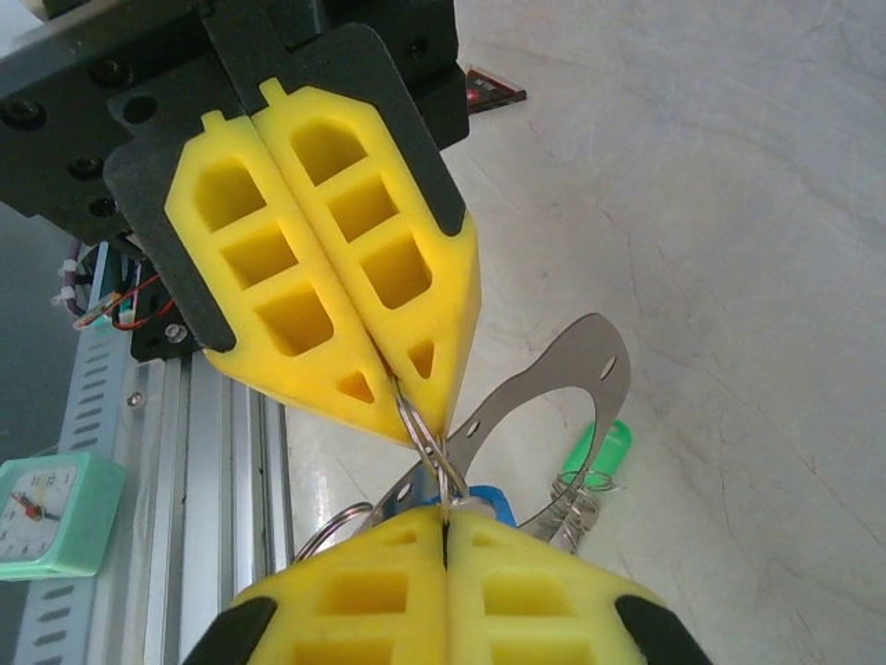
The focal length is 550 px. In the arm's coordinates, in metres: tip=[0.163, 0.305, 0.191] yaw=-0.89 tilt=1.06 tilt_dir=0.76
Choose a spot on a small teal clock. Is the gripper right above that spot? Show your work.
Small teal clock: at (60, 499)
Spot straight below the gripper: (505, 639)
Error right in the picture ≈ -0.230 m
Error up in the picture ≈ 0.068 m
Picture right, in the arm's axes = (cos(yaw), sin(yaw)) = (cos(-0.89), sin(-0.89)) = (0.629, -0.777)
Picture up, in the arm's axes = (-sin(yaw), cos(yaw)) = (0.777, 0.629)
Move = error right * picture right + error up * picture up = -0.230 * (0.629, -0.777) + 0.068 * (0.777, 0.629) = (-0.092, 0.221) m
New position = tip + move = (0.163, 0.305) + (-0.092, 0.221) = (0.071, 0.526) m
Length of the move = sqrt((-0.092)^2 + 0.221^2) = 0.239 m
Lined up (within 0.02 m)? 0.239 >= 0.02, so no
